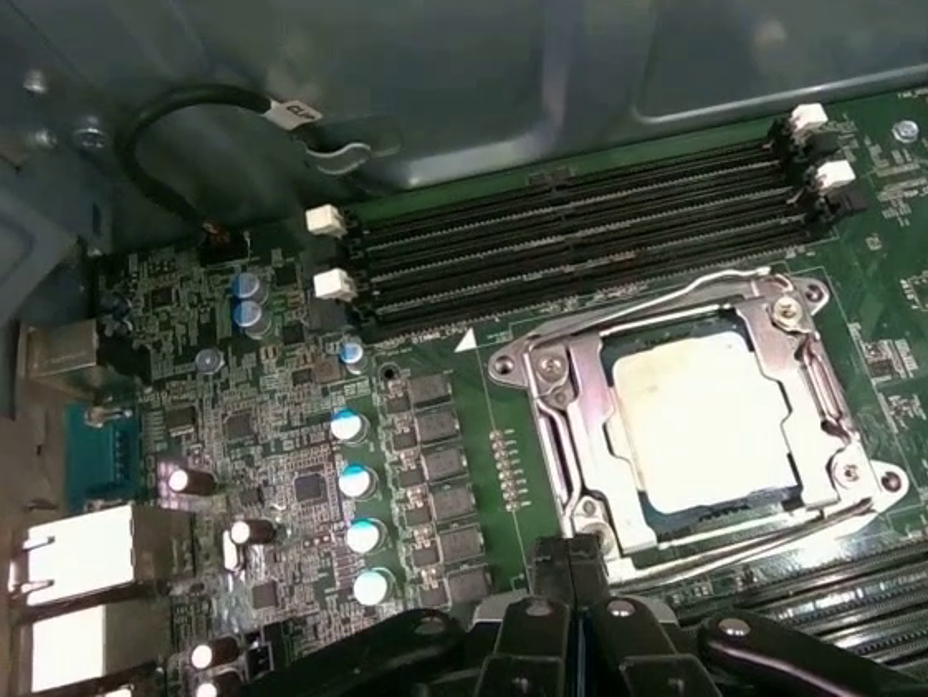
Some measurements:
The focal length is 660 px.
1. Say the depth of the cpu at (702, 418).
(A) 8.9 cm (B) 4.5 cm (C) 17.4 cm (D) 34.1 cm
C
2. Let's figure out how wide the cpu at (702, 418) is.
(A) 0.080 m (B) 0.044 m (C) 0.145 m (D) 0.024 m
B
